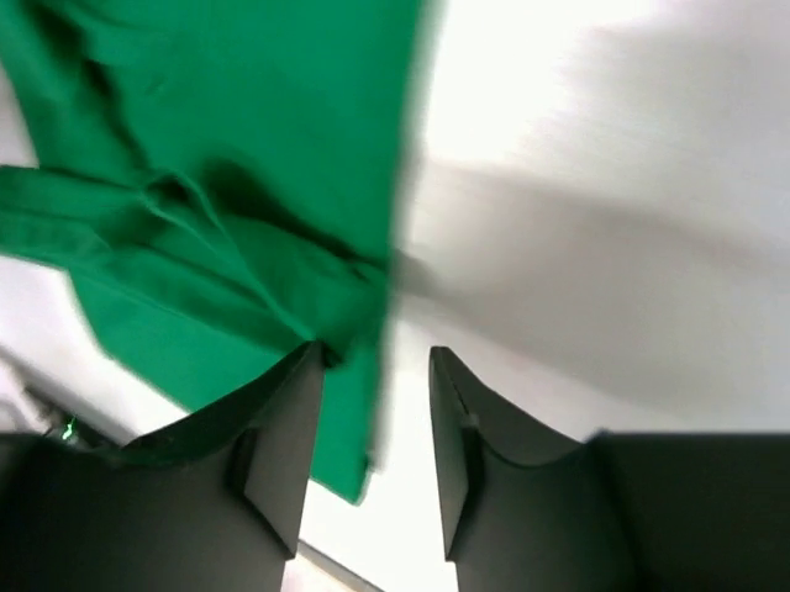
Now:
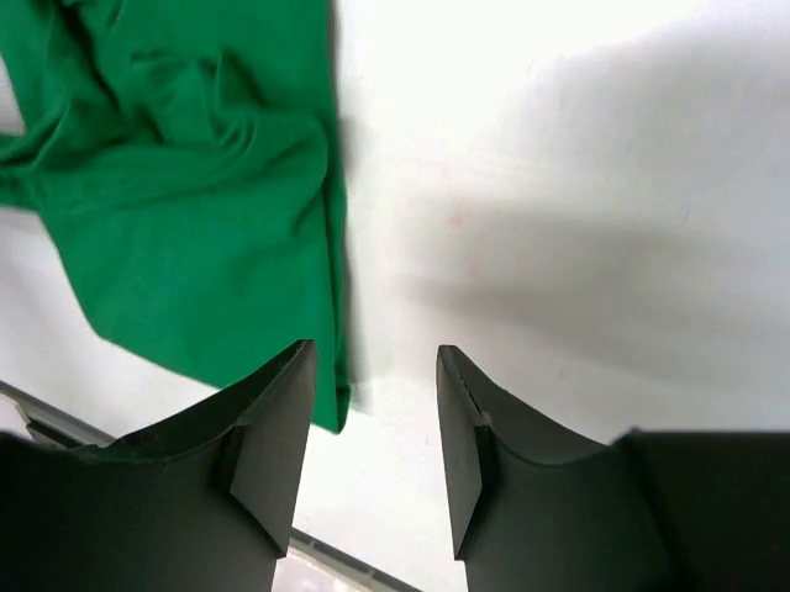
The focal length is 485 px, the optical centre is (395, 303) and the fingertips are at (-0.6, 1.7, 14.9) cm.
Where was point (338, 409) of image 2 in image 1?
[358, 480]
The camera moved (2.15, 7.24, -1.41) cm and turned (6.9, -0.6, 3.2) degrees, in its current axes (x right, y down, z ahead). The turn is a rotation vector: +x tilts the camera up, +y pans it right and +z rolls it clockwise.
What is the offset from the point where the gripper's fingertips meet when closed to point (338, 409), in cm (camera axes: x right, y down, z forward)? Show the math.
Match in image 1: (358, 480)
Lens distortion: small
Without the rotation = (358, 480) rotated by (-6.9, 0.6, -3.2) degrees = (373, 551)
Parallax in y = 551 − 409 = 142 px
Pixels from centre = 551 − 303 = 248 px
Depth = (focal length × move down − pixels from centre × move ahead) / parallax = (485 × 7.24 − 248 × (-1.41)) / 142 = (3511.4 − (-349.68)) / 142 = 3861.08 / 142 = 27.2 cm
Right of the camera = (x − centre x) × depth / focal length = (338 − 395) × 27.2 / 485 = -3.2 cm
Down from the camera = (y − centre y) × depth / focal length = (409 − 303) × 27.2 / 485 = 5.9 cm
Offset = (right, down, depth) − fingertips = (-3.2, 5.9, 27.2) − (-0.6, 1.7, 14.9) = (-2.6, 4.2, 12.3) cm
Is that point where the fingertips would close? no
